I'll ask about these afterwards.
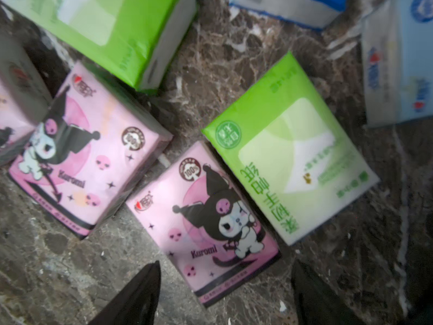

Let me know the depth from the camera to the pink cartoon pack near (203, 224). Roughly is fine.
Around 9 centimetres.

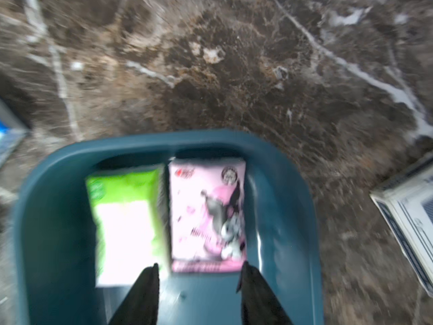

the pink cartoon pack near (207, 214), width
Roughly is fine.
Around 5 centimetres.

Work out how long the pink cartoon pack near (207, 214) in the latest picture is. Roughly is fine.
Around 7 centimetres.

